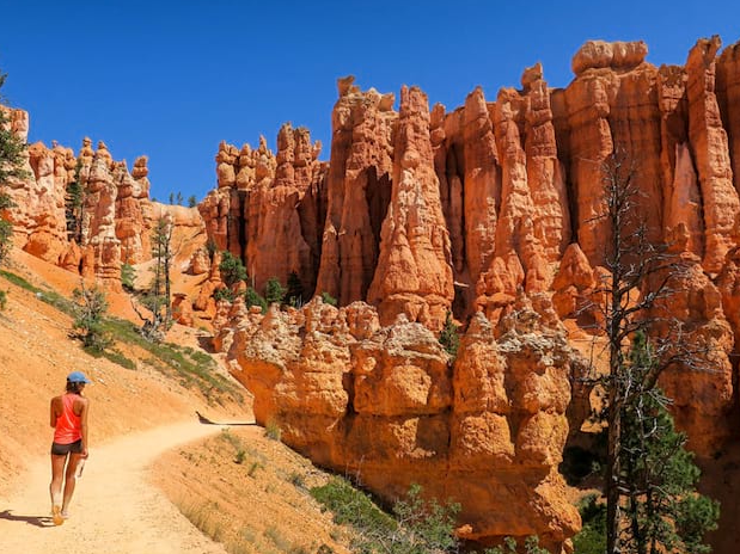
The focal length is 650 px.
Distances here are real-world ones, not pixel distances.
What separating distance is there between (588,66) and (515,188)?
39.4ft

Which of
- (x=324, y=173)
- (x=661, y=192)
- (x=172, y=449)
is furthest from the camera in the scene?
(x=324, y=173)

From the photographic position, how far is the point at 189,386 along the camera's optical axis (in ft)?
78.8

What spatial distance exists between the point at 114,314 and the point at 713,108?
135 feet

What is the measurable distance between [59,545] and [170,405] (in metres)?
12.7

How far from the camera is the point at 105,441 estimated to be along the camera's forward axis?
13214 millimetres

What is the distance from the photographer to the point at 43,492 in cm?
851

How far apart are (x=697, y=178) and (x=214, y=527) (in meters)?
44.3

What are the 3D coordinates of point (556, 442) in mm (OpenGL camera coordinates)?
(4056, -3600, -14056)

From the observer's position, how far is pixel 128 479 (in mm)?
9401

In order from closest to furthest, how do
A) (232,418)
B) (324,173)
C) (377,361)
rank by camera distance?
1. (377,361)
2. (232,418)
3. (324,173)

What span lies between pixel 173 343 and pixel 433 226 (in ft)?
69.6

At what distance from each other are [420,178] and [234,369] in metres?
31.4

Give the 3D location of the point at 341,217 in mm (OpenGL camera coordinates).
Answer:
(-2416, 4989, -54417)

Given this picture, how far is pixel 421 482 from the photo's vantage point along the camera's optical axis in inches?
556

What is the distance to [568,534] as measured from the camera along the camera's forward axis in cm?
1391

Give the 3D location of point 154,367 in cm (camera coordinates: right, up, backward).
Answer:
(-804, -337, -2417)

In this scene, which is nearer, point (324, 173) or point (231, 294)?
point (231, 294)

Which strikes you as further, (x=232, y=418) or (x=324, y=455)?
(x=232, y=418)

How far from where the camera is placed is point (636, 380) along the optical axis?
9.24 meters

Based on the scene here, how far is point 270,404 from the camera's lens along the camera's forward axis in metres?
14.8

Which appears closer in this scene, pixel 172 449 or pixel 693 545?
pixel 172 449

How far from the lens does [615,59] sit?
166 feet
